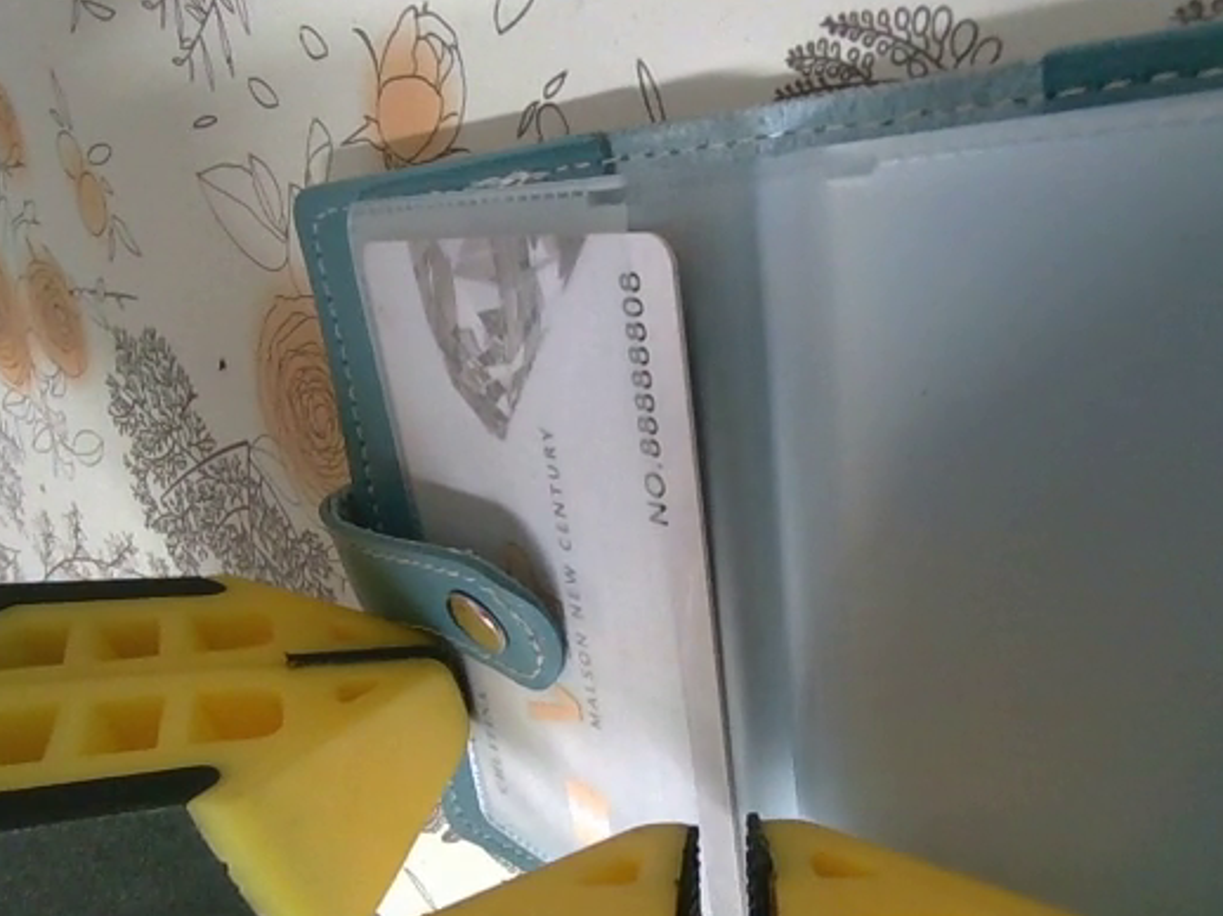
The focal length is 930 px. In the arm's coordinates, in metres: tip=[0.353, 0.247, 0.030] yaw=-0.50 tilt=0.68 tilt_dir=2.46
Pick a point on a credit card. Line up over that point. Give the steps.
Credit card: at (530, 352)
Spot straight below the gripper: (806, 790)
Offset right in the image: about -0.030 m
Offset up in the image: about 0.049 m
Image right, in the arm's axes = (cos(yaw), sin(yaw)) = (cos(-0.50), sin(-0.50)) = (0.878, -0.479)
Image up, in the arm's axes = (-sin(yaw), cos(yaw)) = (0.479, 0.878)
Move = offset right * image right + offset up * image up = -0.030 * (0.878, -0.479) + 0.049 * (0.479, 0.878) = (-0.003, 0.057) m
New position = tip + move = (0.353, 0.247) + (-0.003, 0.057) = (0.350, 0.304) m
Length of the move = sqrt((-0.003)^2 + 0.057^2) = 0.057 m
Lined up before the move (within 0.02 m)? 0.057 >= 0.02, so no
